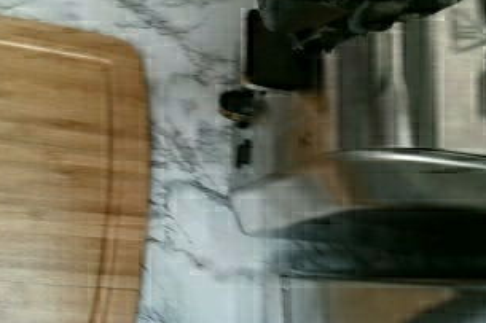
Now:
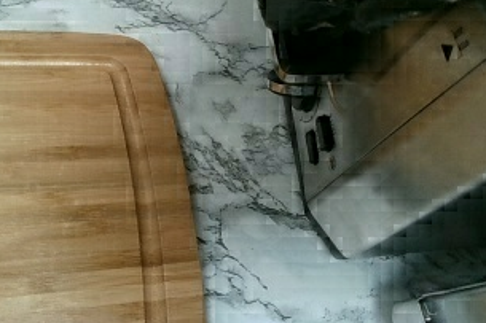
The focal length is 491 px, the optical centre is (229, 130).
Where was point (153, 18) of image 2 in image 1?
[147, 21]
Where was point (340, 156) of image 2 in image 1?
[253, 171]
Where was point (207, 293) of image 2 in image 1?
[149, 239]
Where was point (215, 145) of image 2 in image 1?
[176, 133]
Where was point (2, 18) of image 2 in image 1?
[28, 2]
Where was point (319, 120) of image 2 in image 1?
[245, 140]
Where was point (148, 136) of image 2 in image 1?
[126, 122]
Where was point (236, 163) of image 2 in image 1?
[189, 149]
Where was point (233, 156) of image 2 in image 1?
[188, 144]
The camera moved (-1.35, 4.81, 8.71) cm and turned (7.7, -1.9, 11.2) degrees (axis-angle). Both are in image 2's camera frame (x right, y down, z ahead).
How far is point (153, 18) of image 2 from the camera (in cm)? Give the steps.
Same point in image 1: (147, 21)
Lens distortion: small
With the camera's turn undone = (147, 21) rotated by (-7.7, 1.9, -11.2) degrees = (152, 104)
Disparity in y = 104 − 18 = 86 px
Pixels from centre = 104 − 130 = -26 px
Depth = (focal length × move down − pixels from centre × move ahead) / disparity = (491 × 4.81 − (-26) × 8.71) / 86 = (2361.71 − (-226.46)) / 86 = 2588.17 / 86 = 30.1 cm
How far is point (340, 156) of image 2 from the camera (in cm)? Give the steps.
Same point in image 1: (253, 171)
Lens distortion: small
With the camera's turn undone = (253, 171) rotated by (-7.7, 1.9, -11.2) degrees = (284, 231)
Disparity in y = 231 − 156 = 75 px
Pixels from centre = 231 − 130 = 101 px
Depth = (focal length × move down − pixels from centre × move ahead) / disparity = (491 × 4.81 − 101 × 8.71) / 75 = (2361.71 − 879.71) / 75 = 1482 / 75 = 19.8 cm
